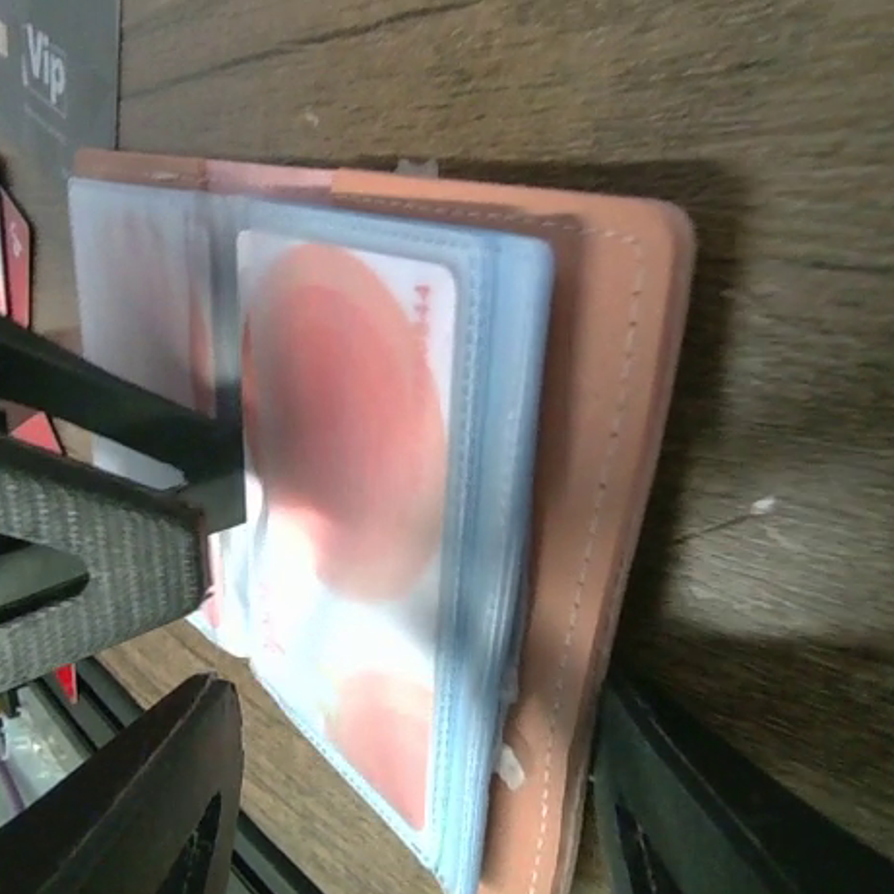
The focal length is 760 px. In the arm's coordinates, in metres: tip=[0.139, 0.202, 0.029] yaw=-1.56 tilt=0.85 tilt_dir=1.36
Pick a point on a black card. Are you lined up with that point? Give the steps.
Black card: at (53, 30)
Spot straight below the gripper: (463, 694)
Error right in the picture ≈ -0.149 m
Error up in the picture ≈ 0.109 m
Picture right, in the arm's axes = (cos(yaw), sin(yaw)) = (cos(-1.56), sin(-1.56)) = (0.011, -1.000)
Picture up, in the arm's axes = (-sin(yaw), cos(yaw)) = (1.000, 0.011)
Move = error right × picture right + error up × picture up = -0.149 × (0.011, -1.000) + 0.109 × (1.000, 0.011) = (0.107, 0.150) m
Target = tip + move = (0.139, 0.202) + (0.107, 0.150) = (0.246, 0.352) m
Distance to move = √(0.107² + 0.150²) = 0.184 m
Lined up (within 0.02 m)? 0.184 ≥ 0.02, so no
